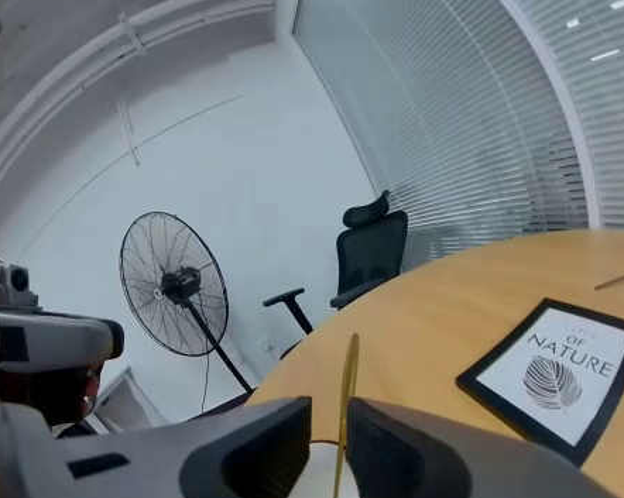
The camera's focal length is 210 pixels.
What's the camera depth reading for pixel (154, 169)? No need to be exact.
129 centimeters
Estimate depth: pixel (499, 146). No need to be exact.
51 centimeters
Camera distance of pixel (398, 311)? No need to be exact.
40 centimeters
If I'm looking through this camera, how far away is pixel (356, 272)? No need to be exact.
115 centimeters
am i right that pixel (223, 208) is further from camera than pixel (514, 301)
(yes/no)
yes
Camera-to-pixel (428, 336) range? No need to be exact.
28 centimeters
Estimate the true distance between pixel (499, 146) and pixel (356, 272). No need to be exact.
86 centimeters
